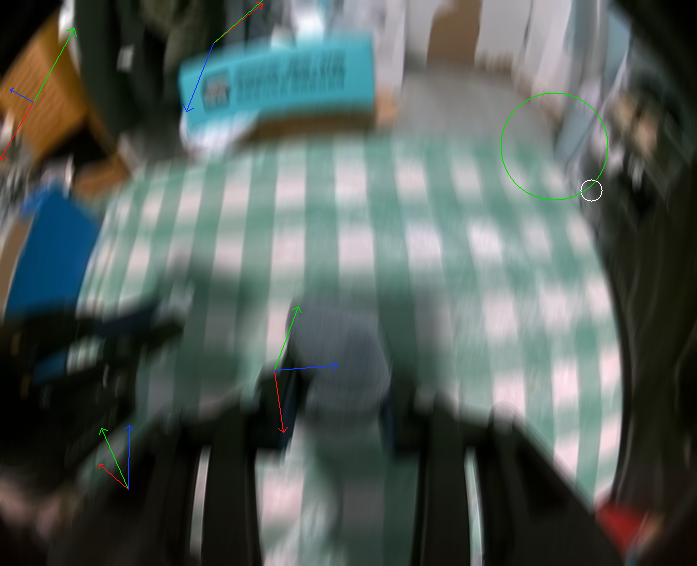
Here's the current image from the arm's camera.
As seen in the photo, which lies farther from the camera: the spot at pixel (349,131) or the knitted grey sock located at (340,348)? the spot at pixel (349,131)
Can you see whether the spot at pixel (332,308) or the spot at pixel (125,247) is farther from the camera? the spot at pixel (125,247)
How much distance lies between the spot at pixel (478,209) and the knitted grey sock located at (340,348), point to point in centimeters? about 21.5 cm
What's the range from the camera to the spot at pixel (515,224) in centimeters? about 21.7 cm
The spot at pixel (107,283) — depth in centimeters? about 22.3 cm
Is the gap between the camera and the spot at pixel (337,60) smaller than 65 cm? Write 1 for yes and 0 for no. 1
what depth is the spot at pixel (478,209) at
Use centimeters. about 22.9 cm
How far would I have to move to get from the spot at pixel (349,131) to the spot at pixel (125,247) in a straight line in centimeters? about 44.6 cm
